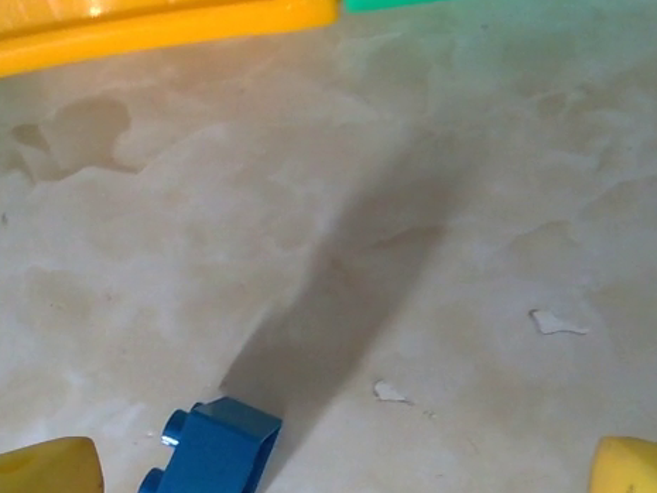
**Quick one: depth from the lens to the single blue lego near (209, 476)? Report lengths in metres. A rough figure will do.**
0.13

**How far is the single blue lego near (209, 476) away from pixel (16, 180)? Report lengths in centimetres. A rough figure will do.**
12

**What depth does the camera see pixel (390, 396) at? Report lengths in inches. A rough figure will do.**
6

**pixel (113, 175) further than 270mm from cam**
No

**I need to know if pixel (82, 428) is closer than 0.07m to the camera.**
No

